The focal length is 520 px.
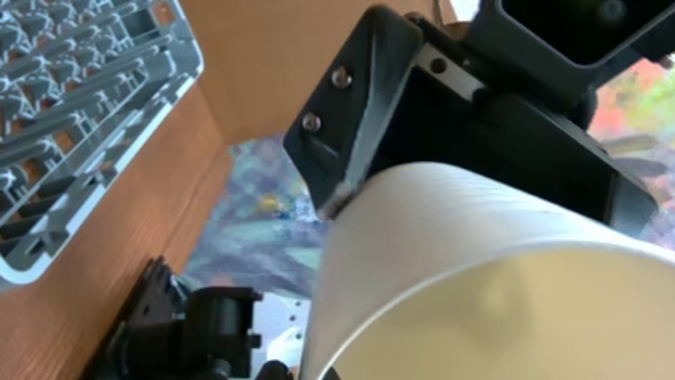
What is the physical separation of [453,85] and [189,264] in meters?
1.043

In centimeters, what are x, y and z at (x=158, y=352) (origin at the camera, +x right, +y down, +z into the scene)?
(-16.8, 15.2, 47.1)

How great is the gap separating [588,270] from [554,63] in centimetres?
9.9

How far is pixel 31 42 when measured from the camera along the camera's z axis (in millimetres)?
498

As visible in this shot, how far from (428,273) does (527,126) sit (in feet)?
0.458

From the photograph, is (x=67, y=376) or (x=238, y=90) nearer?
(x=67, y=376)

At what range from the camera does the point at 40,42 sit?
514mm

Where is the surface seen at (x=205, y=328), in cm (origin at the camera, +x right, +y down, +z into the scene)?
(-12.0, 12.4, 45.6)

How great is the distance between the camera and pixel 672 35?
177 millimetres

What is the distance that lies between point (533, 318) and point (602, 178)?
9.0 cm

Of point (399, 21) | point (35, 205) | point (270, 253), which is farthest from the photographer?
point (270, 253)

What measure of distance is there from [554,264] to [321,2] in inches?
32.08

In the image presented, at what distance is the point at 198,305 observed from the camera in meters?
0.471

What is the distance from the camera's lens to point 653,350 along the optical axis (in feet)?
0.347

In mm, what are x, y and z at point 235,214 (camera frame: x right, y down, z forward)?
(-217, 53, 1085)

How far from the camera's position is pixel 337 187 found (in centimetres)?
14.5

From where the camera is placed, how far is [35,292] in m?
0.449

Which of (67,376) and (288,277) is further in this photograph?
(288,277)

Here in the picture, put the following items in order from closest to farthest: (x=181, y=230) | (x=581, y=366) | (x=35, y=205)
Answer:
(x=581, y=366), (x=35, y=205), (x=181, y=230)

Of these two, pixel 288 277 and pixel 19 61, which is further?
pixel 288 277

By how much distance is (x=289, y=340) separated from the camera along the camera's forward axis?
0.465 metres

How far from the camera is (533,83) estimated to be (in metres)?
0.200

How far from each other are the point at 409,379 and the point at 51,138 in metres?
0.483
